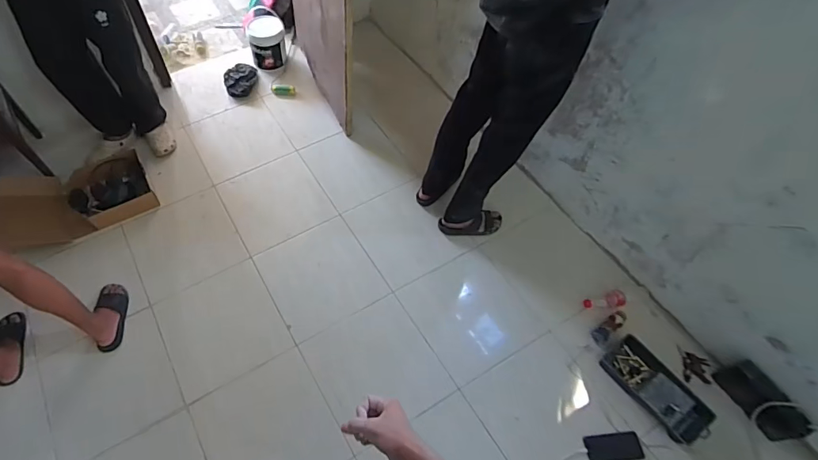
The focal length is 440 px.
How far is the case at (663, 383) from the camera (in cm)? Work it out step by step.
Endpoints: (612, 347), (701, 436)
True size: about 40.0 cm
Apparent size = sqrt((701 - 612)^2 + (436 - 347)^2) = 126 px
Distance from the camera = focal length * true size / apparent size = 440 * 40.0 / 126 = 139.7 cm
